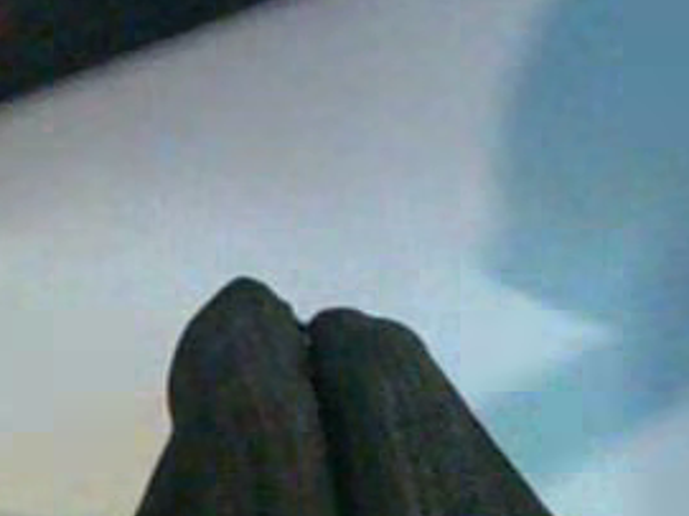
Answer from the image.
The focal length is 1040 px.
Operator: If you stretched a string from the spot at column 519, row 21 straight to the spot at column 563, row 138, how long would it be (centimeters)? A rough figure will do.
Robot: 5 centimeters
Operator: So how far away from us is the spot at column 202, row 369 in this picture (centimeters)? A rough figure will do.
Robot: 8 centimeters
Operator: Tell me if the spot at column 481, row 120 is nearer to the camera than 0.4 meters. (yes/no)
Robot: yes
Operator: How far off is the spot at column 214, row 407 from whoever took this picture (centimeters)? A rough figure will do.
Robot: 7 centimeters
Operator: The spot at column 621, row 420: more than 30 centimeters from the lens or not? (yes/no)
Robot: no
